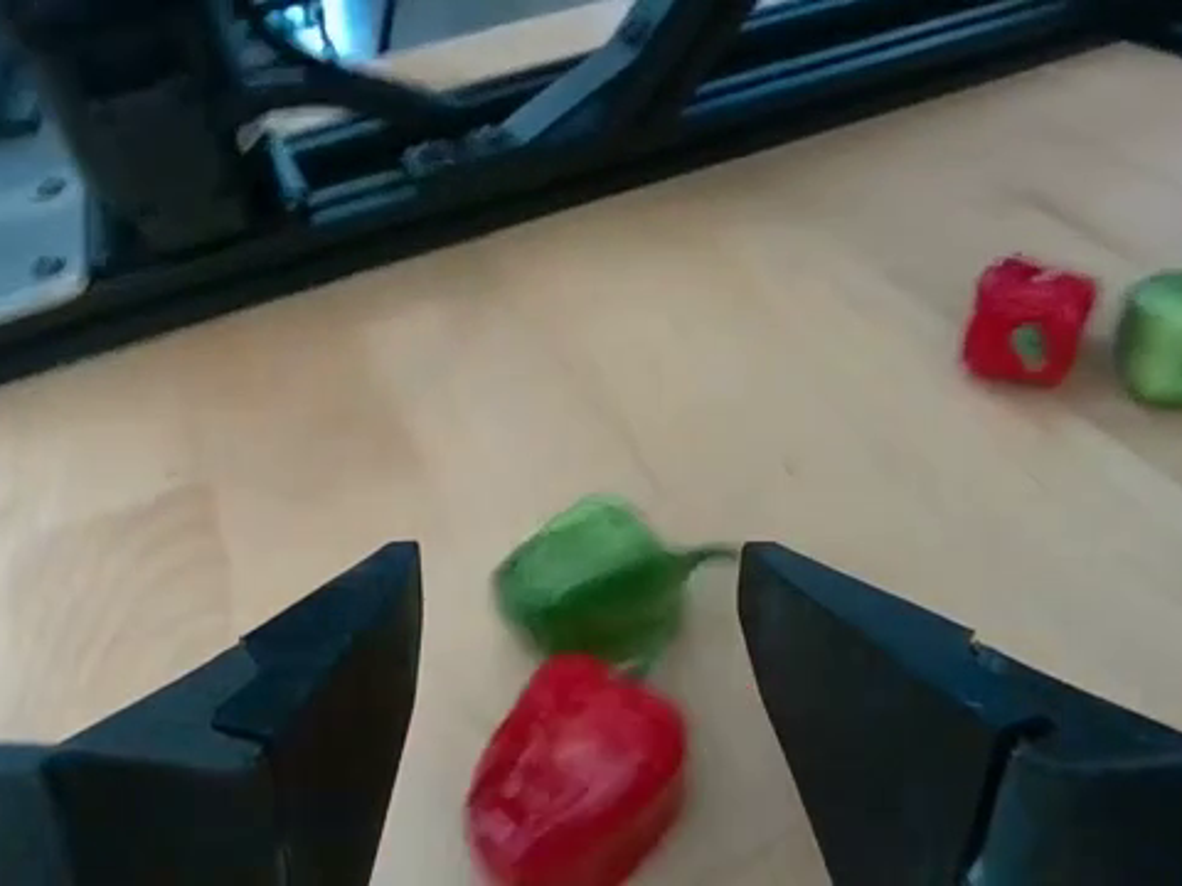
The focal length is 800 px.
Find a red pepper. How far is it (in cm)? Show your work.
Position in the image: (1033, 296)
Opposite edges: (1011, 380), (1044, 267)
Size in pixels = √((1044 - 1011)² + (380 - 267)²) = 118 px
Real size ≈ 2.7 cm
Depth = focal length · real size / size in pixels = 800 · 2.7 / 118 = 18.3 cm
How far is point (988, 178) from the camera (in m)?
0.234
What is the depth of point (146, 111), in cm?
20.2
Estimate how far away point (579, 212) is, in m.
0.244
